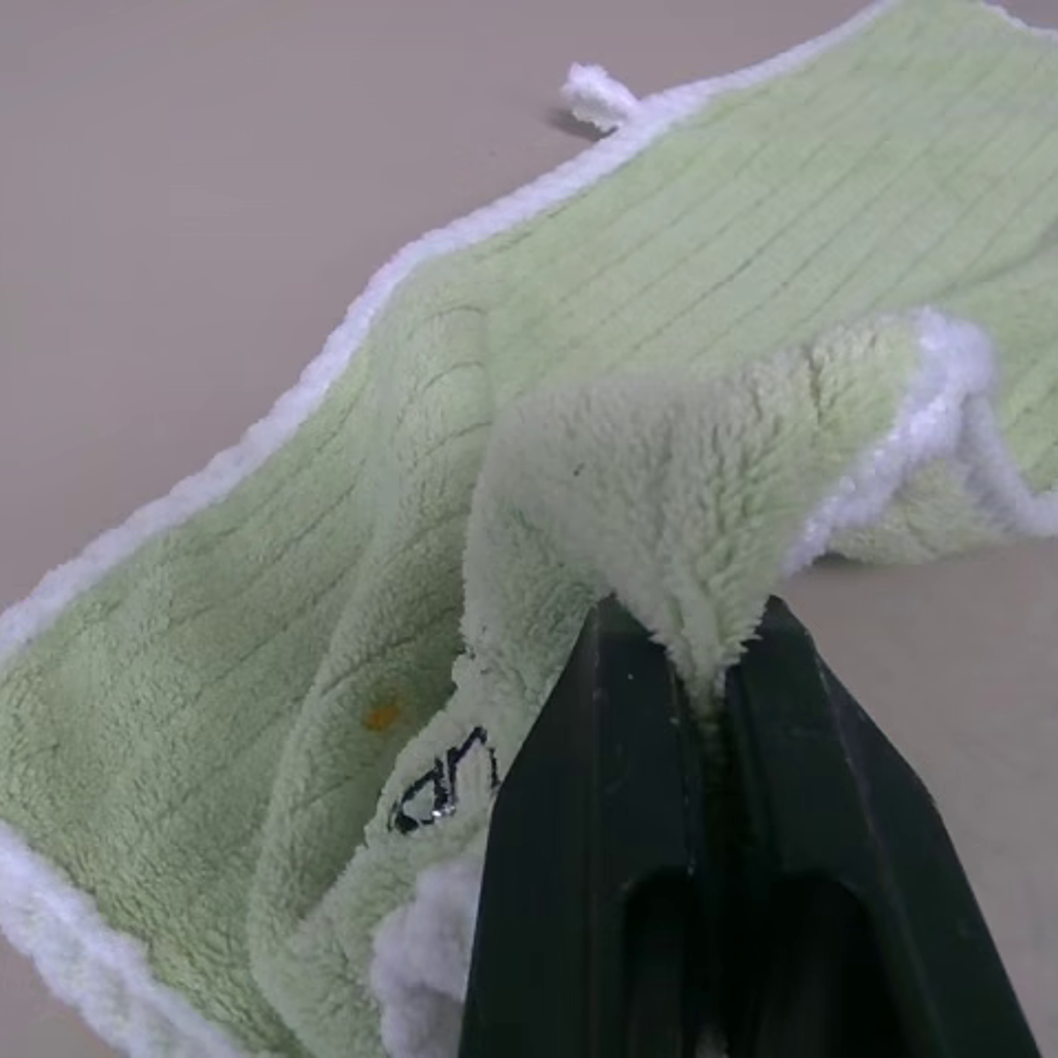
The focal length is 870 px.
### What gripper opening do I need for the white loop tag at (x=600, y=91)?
0.5 in.

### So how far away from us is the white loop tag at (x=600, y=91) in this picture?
8.3 in.

